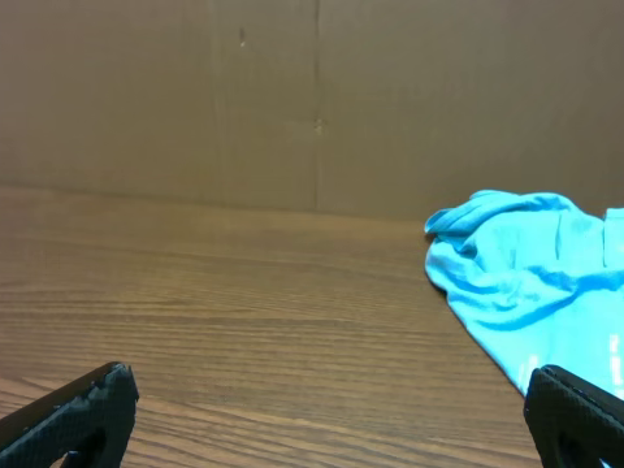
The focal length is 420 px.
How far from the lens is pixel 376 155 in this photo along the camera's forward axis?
1.937ft

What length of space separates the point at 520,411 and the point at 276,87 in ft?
1.55

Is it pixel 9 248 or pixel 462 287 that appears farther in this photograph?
pixel 9 248

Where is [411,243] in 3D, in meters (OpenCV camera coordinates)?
(0.134, 0.013, 0.561)

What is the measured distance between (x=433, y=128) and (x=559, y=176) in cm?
18.4

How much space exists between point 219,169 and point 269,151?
87 millimetres

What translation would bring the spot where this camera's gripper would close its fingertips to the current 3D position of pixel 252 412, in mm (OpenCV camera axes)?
(-47, 97, 218)

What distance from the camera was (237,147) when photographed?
2.047 ft

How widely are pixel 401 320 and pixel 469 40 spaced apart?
350mm

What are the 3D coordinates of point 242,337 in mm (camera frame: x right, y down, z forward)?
(-63, 94, 389)

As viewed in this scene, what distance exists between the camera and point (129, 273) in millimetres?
485

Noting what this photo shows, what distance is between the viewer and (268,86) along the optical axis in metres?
0.58

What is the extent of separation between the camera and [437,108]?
546 millimetres

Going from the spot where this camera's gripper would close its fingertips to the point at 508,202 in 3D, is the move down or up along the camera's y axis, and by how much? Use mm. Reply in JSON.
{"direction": "up", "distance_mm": 72}

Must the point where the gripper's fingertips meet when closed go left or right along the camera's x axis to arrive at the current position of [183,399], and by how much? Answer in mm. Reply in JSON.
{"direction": "left", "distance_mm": 101}

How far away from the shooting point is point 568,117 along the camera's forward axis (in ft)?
1.71

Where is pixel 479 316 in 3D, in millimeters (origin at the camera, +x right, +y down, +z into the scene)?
(162, 80, 401)

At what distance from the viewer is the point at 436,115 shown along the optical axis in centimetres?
55.0

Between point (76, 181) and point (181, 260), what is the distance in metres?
0.32

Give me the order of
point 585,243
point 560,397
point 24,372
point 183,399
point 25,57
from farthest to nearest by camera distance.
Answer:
point 25,57, point 585,243, point 24,372, point 183,399, point 560,397

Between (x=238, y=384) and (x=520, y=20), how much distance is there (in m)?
0.50

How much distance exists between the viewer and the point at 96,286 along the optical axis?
18.08 inches

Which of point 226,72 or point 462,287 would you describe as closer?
point 462,287

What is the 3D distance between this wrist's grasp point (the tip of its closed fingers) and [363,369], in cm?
27.2

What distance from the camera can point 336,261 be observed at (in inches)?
20.28

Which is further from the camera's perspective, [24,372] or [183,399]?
[24,372]

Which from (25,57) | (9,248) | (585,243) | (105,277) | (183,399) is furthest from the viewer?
(25,57)
